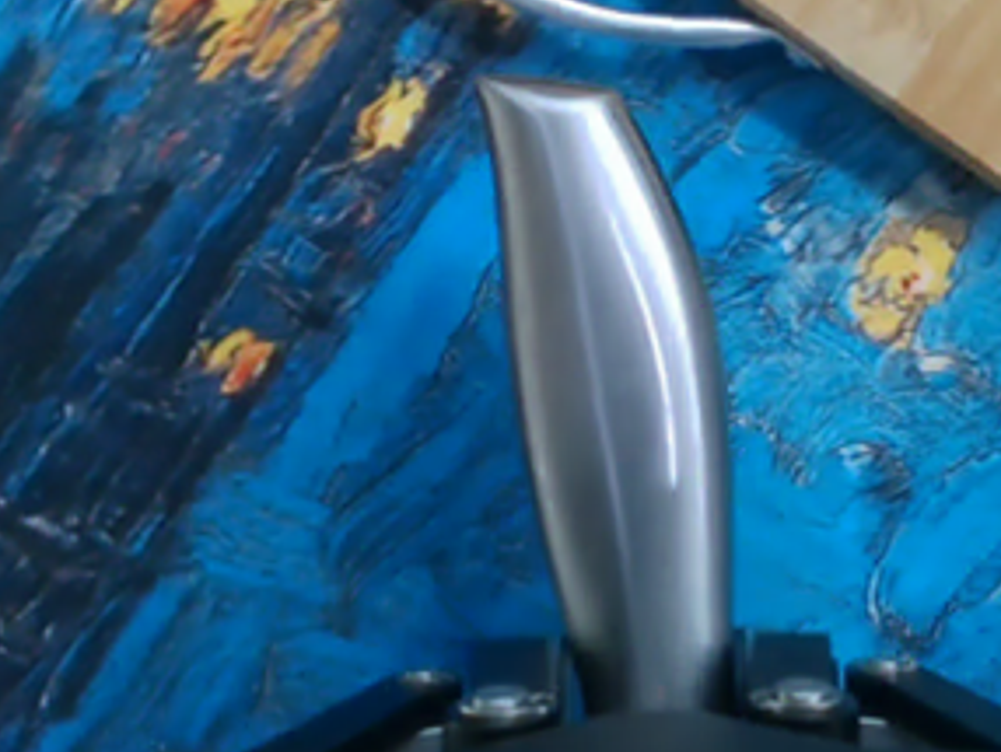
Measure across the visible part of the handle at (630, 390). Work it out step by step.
Actual size ≈ 2.1 cm
Opposite edges: (523, 405), (721, 378)
Size in the image = √((721 - 523)² + (405 - 378)²) = 200 px
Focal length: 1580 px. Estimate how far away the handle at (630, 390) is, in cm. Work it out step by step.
Distance = focal length × actual size / size in the image = 1580 × 2.1 / 200 = 16.6 cm
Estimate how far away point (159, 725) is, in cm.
29.6
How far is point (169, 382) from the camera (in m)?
0.292
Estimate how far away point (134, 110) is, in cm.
28.9
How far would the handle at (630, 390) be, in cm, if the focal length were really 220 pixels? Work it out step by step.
Distance = focal length × actual size / size in the image = 220 × 2.1 / 200 = 2.3 cm
